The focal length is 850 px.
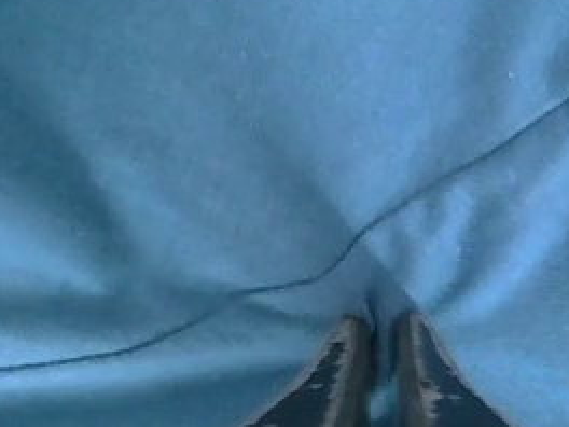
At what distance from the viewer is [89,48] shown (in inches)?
5.08

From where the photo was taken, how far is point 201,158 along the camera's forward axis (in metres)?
0.13

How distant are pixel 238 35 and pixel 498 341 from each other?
65 mm

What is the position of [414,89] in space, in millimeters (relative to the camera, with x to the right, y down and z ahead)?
(20, -19, 127)

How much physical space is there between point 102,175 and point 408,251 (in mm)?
49

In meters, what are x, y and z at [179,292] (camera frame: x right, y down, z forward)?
(-0.016, 0.013, 0.141)

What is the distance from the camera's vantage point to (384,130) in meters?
0.13

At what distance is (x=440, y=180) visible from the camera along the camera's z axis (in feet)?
0.43

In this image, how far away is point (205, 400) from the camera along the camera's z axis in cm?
14.7

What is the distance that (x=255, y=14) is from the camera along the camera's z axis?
0.410ft

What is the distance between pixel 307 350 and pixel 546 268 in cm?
4.2

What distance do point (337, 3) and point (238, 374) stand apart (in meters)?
0.06

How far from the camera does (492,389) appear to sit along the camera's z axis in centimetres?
14.3

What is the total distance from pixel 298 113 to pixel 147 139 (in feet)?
0.08

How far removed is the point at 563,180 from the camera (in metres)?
0.13

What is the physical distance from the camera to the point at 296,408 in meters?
0.10

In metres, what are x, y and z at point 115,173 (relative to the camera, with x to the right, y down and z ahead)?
(-0.025, -0.006, 0.135)
